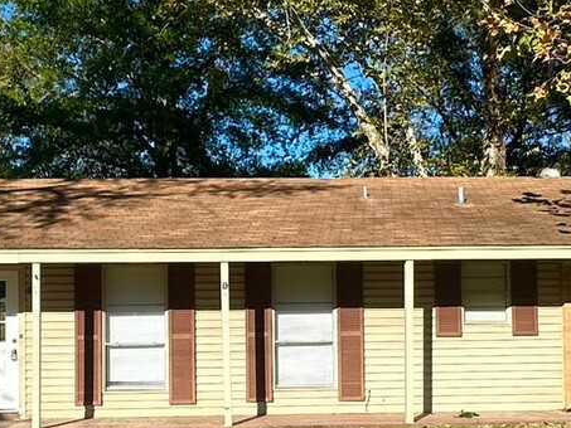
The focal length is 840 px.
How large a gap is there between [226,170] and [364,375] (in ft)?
44.5

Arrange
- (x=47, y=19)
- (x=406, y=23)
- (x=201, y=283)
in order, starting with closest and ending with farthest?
1. (x=201, y=283)
2. (x=406, y=23)
3. (x=47, y=19)

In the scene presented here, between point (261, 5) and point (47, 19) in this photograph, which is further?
point (47, 19)

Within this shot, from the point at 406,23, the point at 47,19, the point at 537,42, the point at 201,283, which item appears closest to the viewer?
the point at 537,42

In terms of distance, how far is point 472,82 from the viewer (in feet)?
76.1

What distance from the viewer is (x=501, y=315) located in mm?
12430

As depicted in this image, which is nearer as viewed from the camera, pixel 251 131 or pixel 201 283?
pixel 201 283

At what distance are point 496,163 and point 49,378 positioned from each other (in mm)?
13378

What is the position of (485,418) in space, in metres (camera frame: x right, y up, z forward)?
(2.75, -2.82, 11.53)

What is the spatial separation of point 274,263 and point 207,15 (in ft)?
40.2

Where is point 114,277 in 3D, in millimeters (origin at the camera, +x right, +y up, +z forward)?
(-2441, -910, 11780)

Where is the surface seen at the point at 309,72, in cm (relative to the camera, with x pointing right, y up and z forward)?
(62, 382, 2339)

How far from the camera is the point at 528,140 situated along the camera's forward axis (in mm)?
23540

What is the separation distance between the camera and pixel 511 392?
40.3 feet

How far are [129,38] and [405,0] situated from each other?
29.0 feet

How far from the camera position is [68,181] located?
1515 cm

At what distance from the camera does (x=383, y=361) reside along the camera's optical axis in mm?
12136

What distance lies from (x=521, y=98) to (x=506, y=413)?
1103 cm

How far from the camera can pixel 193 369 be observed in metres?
11.7

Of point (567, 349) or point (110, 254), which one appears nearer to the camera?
point (110, 254)

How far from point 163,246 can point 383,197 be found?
15.2 feet

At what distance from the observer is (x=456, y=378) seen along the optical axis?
1221cm

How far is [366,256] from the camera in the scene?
10940 millimetres
